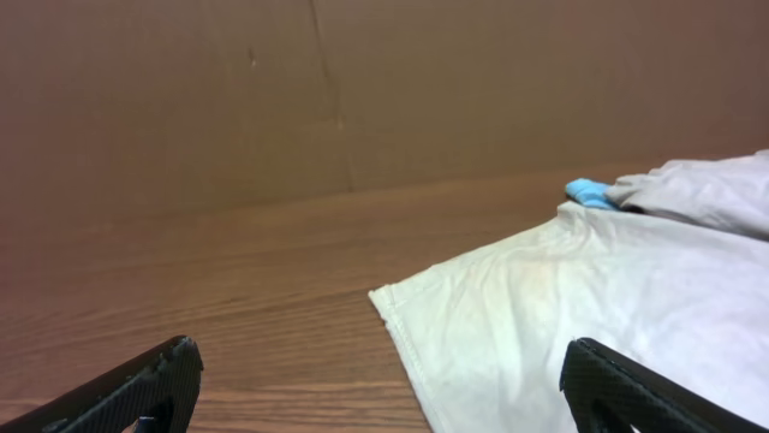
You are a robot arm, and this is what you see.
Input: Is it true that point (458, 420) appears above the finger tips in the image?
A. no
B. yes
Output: A.
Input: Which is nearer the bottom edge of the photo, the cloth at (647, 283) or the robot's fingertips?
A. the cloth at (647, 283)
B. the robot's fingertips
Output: B.
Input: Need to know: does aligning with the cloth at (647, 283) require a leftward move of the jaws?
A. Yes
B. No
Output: B.
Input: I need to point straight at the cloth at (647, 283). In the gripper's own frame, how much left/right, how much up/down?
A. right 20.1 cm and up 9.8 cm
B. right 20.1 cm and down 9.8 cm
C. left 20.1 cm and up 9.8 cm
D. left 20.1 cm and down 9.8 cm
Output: B.
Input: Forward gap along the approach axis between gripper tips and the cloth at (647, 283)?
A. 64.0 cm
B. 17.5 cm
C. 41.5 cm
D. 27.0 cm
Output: B.
